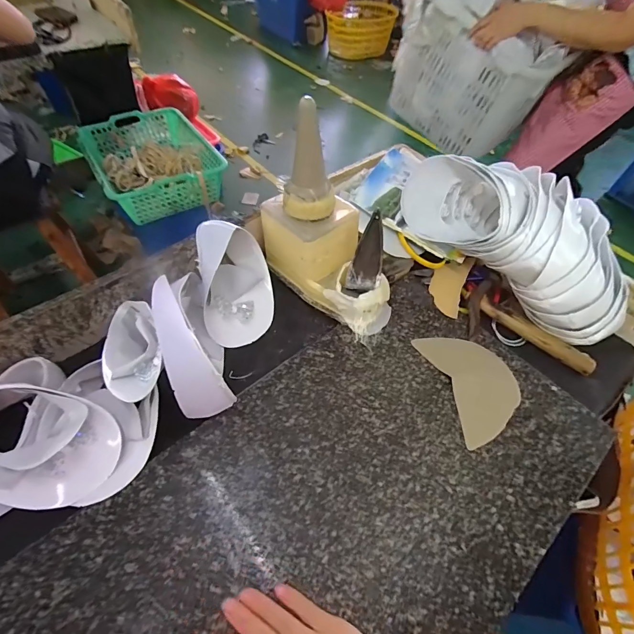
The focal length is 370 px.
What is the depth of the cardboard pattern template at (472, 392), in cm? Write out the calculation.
Edges: (422, 338), (480, 447)
Real size ≈ 16.8 cm
Size in the image = sqrt((480 - 422)^2 + (447 - 338)^2) = 123 px
Depth = focal length * real size / size in the image = 370 * 16.8 / 123 = 50.5 cm
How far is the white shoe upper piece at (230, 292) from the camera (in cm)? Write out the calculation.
Edges: (223, 221), (238, 348)
Real size ≈ 18.9 cm
Size in the image = sqrt((238 - 223)^2 + (348 - 221)^2) = 128 px
Depth = focal length * real size / size in the image = 370 * 18.9 / 128 = 54.6 cm
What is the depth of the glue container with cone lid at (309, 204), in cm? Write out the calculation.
Edges: (297, 110), (353, 255)
Real size ≈ 21.4 cm
Size in the image = sqrt((353 - 297)^2 + (255 - 110)^2) = 155 px
Depth = focal length * real size / size in the image = 370 * 21.4 / 155 = 51.1 cm
